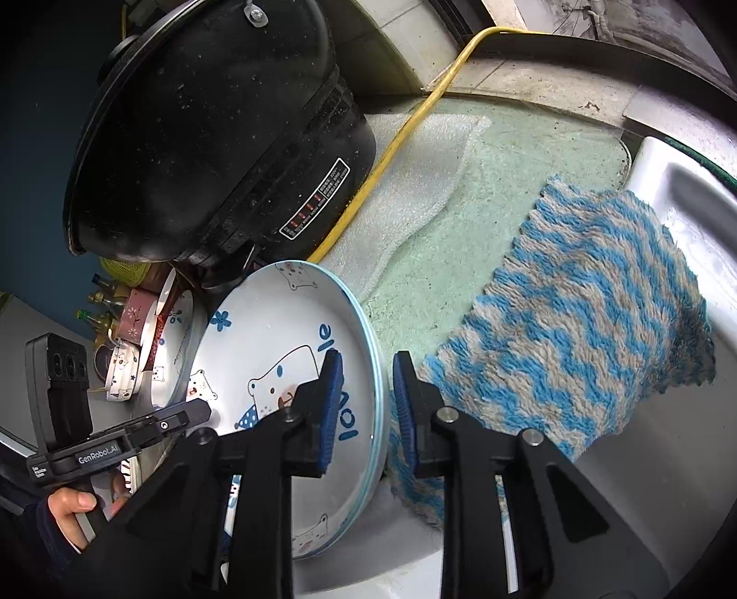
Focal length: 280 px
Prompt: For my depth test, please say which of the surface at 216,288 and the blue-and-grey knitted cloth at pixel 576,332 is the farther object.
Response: the surface at 216,288

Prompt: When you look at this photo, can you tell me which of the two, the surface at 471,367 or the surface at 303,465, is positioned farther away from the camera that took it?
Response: The surface at 471,367 is deeper.

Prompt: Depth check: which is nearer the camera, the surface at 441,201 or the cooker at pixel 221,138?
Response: Should be the cooker at pixel 221,138.

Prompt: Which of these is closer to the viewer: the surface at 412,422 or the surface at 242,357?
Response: The closer one is the surface at 412,422.

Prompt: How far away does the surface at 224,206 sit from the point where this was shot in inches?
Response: Close to 5.8 in.

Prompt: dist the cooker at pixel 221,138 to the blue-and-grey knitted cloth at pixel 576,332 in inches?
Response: Just about 7.1 in.

